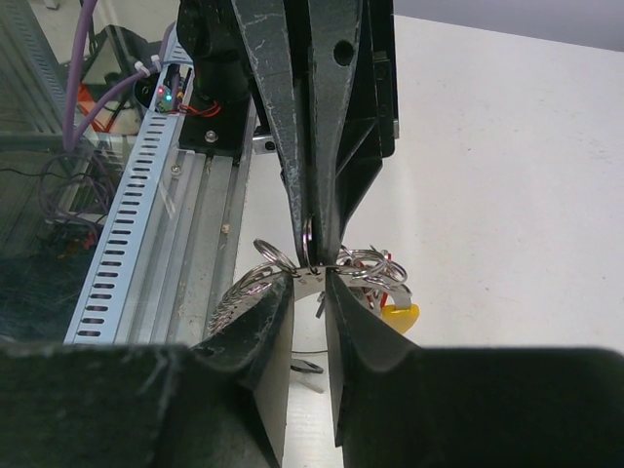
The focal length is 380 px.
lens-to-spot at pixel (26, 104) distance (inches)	34.4
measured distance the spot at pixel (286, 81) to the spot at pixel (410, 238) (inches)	11.2
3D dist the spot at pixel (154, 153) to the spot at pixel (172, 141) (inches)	1.0
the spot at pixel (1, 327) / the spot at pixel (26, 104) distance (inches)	31.6
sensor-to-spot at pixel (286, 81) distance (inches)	5.8
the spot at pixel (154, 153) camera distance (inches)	16.4
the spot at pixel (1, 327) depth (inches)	11.9
